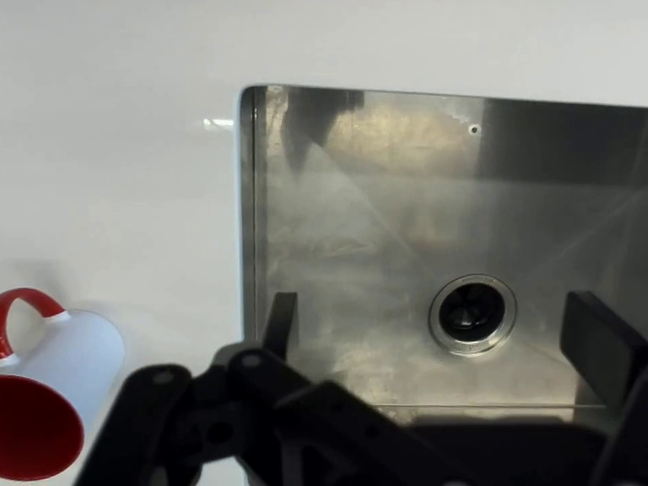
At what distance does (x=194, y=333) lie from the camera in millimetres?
443

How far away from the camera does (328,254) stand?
1.971 ft

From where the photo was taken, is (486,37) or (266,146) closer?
(486,37)

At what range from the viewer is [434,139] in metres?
0.55

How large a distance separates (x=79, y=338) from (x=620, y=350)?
38.0 centimetres

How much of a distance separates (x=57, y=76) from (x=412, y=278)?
42.7cm

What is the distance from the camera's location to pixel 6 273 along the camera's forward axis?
1.370ft

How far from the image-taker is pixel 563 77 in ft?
1.22

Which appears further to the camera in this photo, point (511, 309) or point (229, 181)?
point (511, 309)

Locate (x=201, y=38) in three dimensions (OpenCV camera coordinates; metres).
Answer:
(-0.087, -0.146, 0.358)

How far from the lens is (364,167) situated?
563 millimetres

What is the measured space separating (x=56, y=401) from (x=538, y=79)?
1.403 feet

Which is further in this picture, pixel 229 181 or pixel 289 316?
pixel 229 181

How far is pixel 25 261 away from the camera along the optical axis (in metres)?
0.41

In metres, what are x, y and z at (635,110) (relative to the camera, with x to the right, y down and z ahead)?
(0.353, -0.150, 0.551)

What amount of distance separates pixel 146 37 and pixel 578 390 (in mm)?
688

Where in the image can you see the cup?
(73, 365)

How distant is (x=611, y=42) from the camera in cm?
36.5
